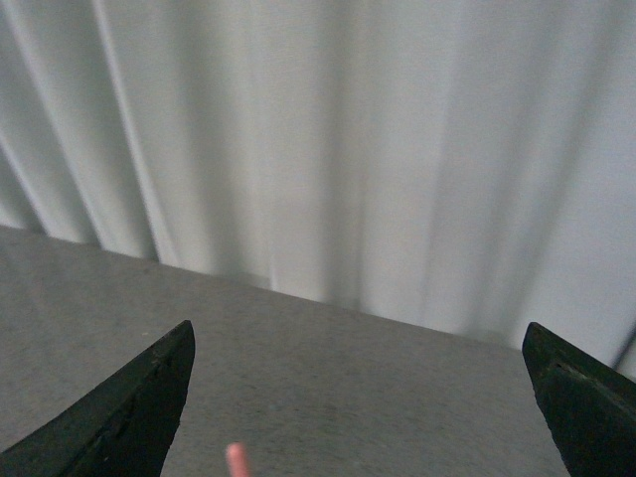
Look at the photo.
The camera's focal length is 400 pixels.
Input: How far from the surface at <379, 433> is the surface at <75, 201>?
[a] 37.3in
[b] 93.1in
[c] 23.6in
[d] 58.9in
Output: c
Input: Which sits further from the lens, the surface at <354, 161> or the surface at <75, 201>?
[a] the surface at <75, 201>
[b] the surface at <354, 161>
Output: a
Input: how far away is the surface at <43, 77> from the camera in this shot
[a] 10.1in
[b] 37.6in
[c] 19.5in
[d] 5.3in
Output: c
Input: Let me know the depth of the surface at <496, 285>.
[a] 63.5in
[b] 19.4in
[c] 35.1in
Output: b
